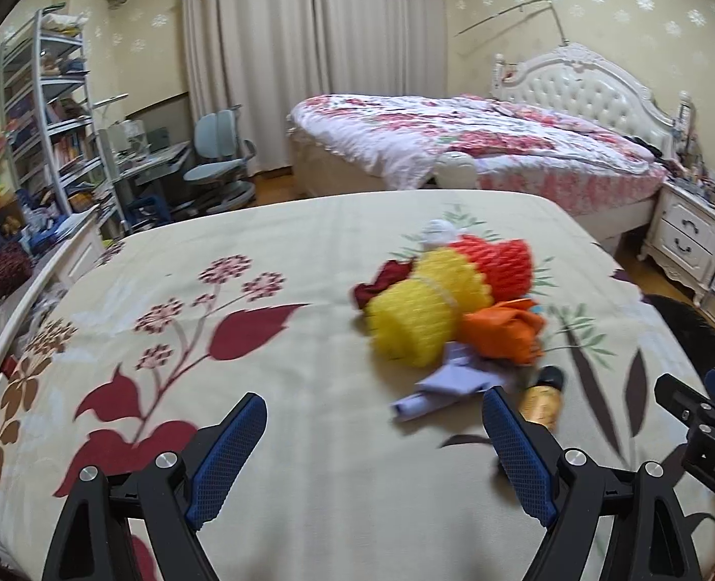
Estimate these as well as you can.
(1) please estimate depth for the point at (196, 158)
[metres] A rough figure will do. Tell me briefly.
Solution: The point at (196, 158) lies at roughly 2.27 m from the camera.
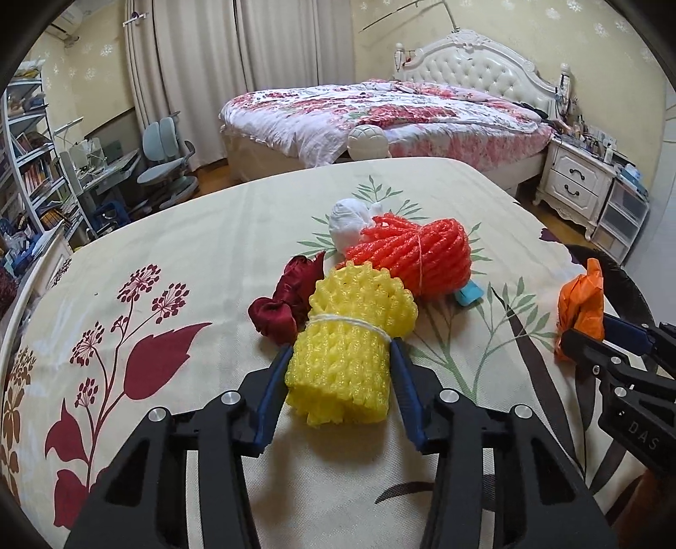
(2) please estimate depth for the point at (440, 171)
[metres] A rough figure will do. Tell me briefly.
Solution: The point at (440, 171) lies at roughly 0.32 m from the camera.
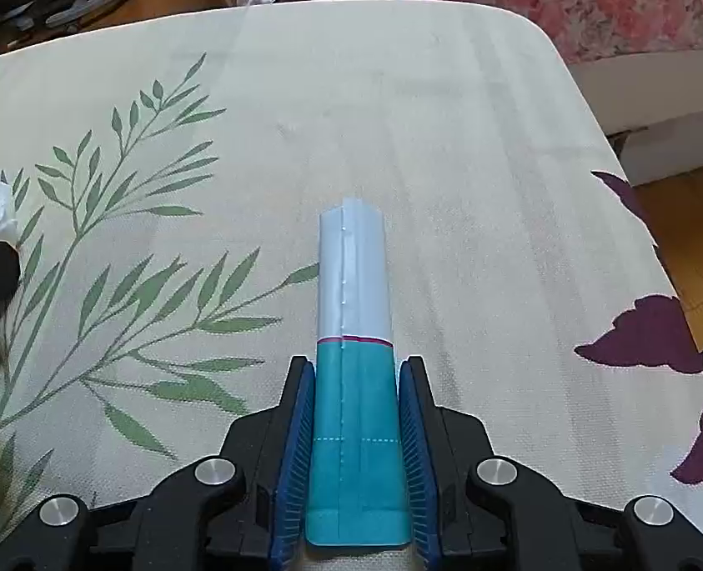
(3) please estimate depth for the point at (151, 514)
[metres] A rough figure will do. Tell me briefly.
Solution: The point at (151, 514) lies at roughly 0.07 m from the camera.
